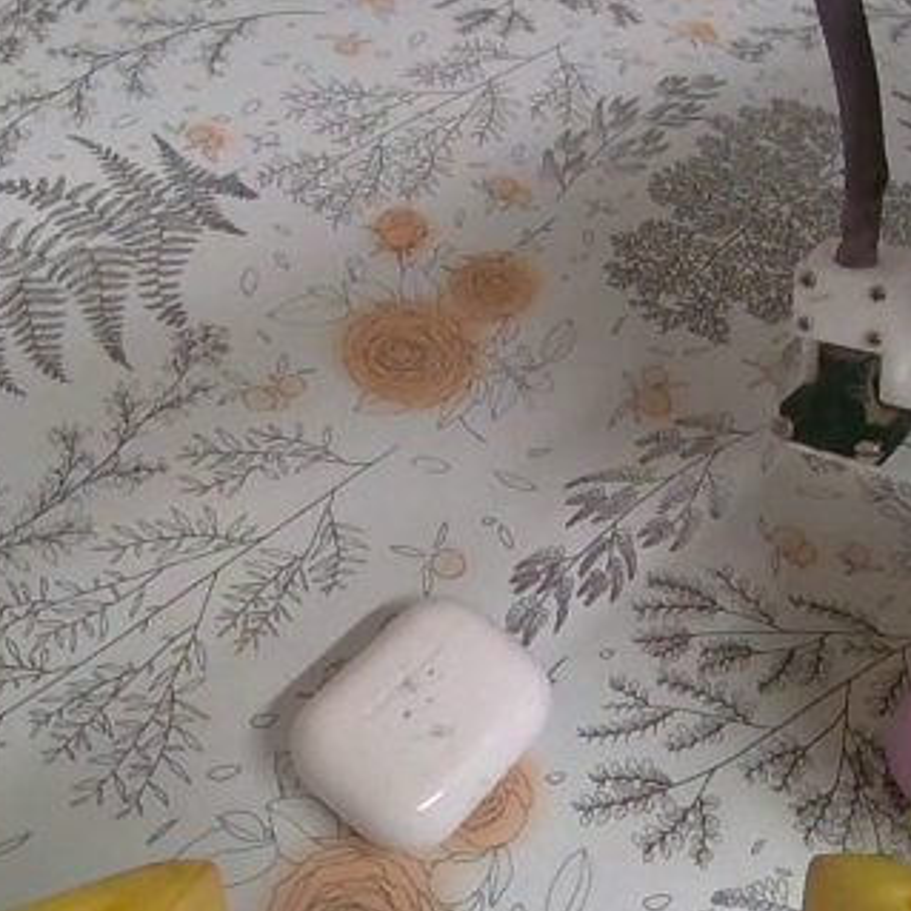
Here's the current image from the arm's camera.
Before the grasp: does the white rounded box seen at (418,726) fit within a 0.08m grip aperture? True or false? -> True
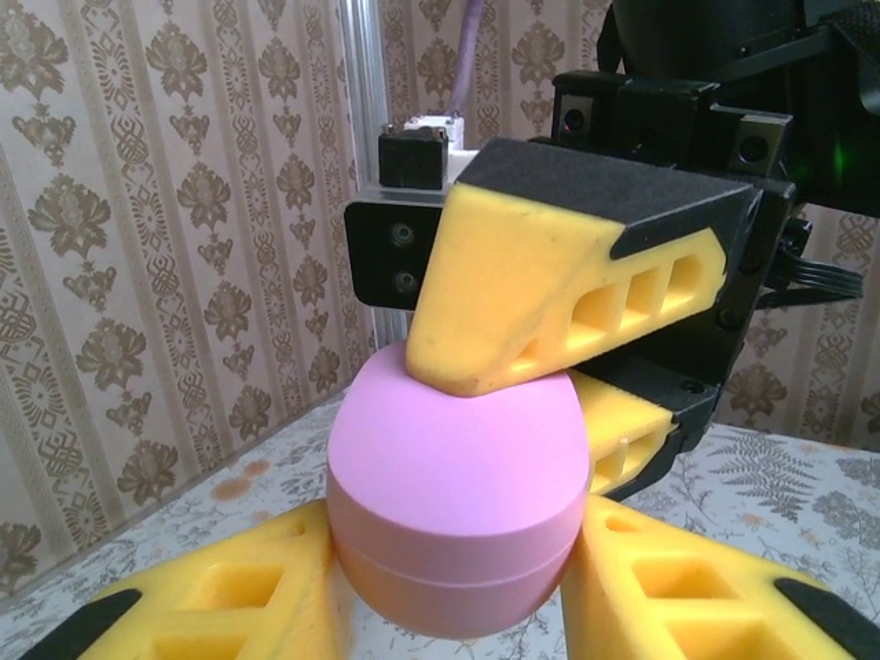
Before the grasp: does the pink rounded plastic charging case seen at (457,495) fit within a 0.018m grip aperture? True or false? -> False
